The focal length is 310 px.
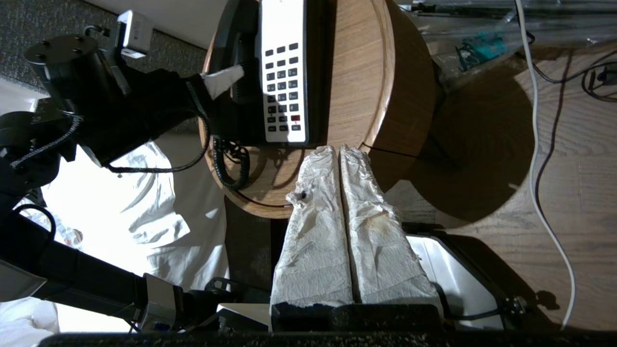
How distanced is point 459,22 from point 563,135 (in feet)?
1.182

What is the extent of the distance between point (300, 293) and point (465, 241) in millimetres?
909

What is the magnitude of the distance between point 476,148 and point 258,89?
0.663m

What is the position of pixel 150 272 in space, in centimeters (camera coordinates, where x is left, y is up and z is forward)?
(42.0, -25.8, 80.6)

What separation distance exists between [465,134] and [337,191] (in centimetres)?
86.9

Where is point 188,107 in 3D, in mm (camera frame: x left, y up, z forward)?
(147, 81, 373)

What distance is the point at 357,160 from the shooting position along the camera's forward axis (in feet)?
0.368

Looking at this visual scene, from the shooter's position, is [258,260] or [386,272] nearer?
[386,272]

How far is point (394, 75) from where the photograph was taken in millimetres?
342

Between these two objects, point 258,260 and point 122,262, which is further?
point 258,260

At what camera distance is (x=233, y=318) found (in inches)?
15.37

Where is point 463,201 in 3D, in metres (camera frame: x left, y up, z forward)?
(-0.428, -0.077, 0.858)

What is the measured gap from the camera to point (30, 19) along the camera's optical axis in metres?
0.613

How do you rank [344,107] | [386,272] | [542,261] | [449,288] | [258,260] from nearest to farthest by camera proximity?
[386,272], [344,107], [449,288], [542,261], [258,260]

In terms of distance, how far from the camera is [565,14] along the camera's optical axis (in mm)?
642

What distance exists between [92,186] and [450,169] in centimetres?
97.8

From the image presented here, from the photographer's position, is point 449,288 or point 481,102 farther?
point 481,102

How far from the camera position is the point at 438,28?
732 mm

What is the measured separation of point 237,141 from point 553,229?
2.503 ft

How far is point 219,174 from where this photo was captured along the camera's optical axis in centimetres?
55.7

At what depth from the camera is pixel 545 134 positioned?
0.740 metres

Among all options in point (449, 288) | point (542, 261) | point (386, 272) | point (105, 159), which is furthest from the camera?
point (542, 261)

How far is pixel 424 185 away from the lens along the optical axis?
0.927 m
